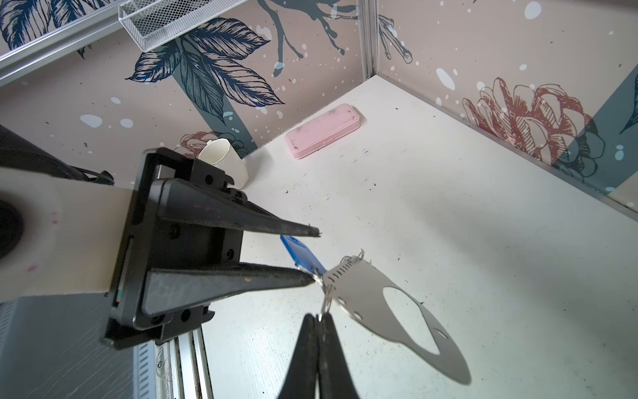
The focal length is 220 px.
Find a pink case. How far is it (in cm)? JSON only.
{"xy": [340, 121], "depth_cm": 60.9}
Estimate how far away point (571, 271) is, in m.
0.34
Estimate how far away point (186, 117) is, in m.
0.60
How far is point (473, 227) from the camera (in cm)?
40.6
